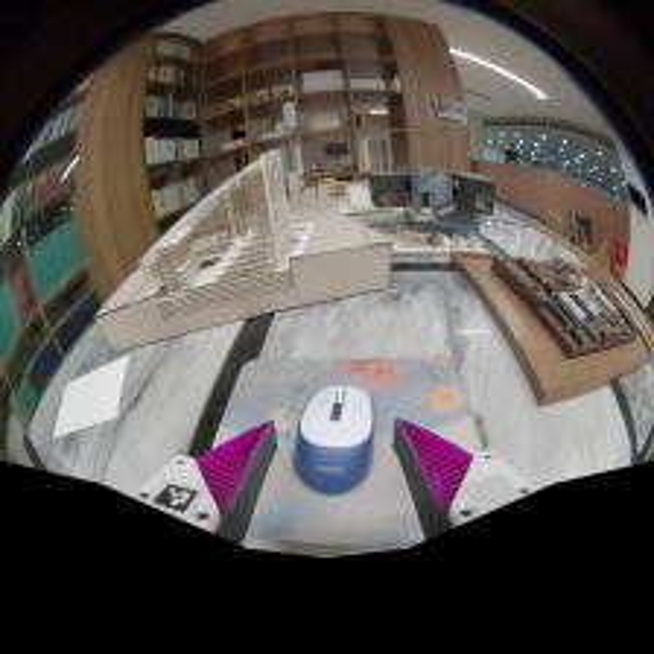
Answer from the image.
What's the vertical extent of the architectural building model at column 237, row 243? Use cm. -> around 22.4cm
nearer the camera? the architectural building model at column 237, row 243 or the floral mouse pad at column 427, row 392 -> the floral mouse pad
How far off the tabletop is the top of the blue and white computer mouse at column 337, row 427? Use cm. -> around 4.1cm
